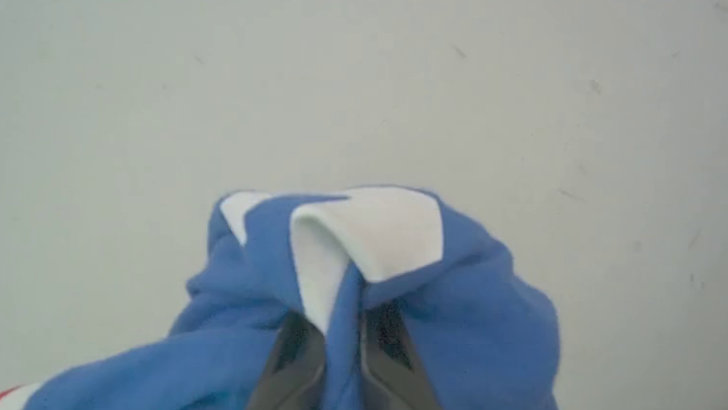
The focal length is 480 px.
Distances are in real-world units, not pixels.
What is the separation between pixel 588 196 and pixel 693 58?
5.29 inches

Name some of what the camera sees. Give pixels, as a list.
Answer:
- garment (458, 320)

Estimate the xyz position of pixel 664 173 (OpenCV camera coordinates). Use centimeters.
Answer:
(27.5, -2.9, 43.7)

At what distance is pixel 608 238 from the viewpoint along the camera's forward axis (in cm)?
45.8

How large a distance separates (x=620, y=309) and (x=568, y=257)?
0.107 m

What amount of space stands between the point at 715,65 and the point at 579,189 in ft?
0.472

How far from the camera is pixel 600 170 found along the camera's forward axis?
0.425 metres

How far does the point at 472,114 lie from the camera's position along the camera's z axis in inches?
15.30

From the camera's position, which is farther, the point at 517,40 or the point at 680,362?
the point at 680,362

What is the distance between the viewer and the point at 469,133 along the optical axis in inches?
15.52

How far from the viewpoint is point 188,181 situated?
1.241 ft

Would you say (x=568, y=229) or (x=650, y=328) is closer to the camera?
(x=568, y=229)

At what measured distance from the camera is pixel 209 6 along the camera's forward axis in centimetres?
33.5

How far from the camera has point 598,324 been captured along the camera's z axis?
50.5 centimetres

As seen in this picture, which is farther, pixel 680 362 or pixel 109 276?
pixel 680 362

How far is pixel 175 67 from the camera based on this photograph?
34.6 centimetres

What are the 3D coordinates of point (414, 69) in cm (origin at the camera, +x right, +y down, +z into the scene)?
(3.8, -10.0, 36.9)

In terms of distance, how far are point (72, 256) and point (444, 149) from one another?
320 mm
